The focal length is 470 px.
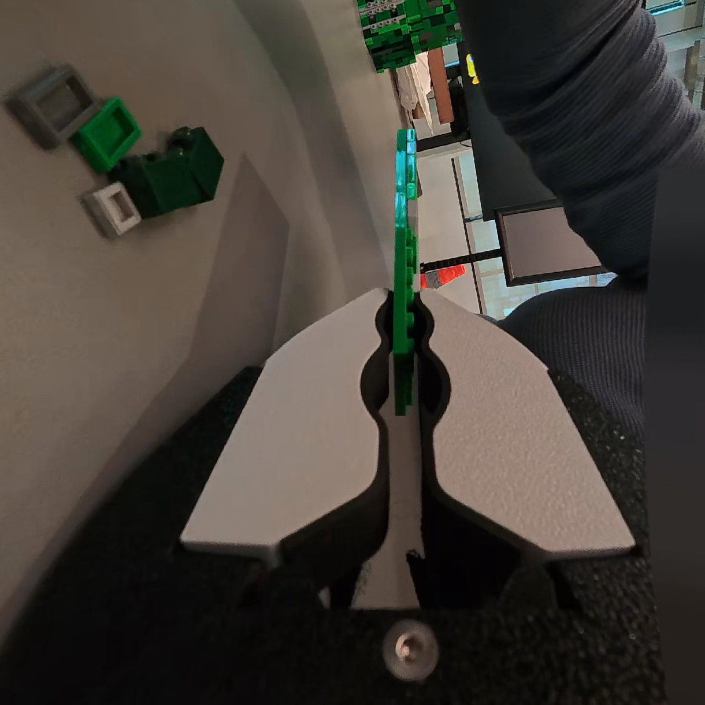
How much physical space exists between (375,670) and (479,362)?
0.060 m

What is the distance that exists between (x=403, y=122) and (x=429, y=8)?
0.872 ft

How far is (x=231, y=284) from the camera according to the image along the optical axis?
130 mm

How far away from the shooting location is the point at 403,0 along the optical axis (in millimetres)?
474

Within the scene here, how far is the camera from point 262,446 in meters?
0.081

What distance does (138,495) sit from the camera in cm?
7.5

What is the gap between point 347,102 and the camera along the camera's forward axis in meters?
0.326

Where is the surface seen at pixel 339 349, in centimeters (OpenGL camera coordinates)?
(-0.2, 0.1, -10.2)

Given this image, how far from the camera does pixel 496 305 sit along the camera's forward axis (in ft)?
12.340

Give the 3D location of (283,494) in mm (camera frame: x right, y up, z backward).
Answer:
(-10, -21, -73)

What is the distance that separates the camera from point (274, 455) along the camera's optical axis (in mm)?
80

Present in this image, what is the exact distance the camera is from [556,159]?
1.192ft

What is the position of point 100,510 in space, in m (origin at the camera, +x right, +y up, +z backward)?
(-0.036, -0.022, -0.074)

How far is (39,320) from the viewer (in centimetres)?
7.5

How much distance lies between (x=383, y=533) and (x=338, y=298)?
15.7 centimetres
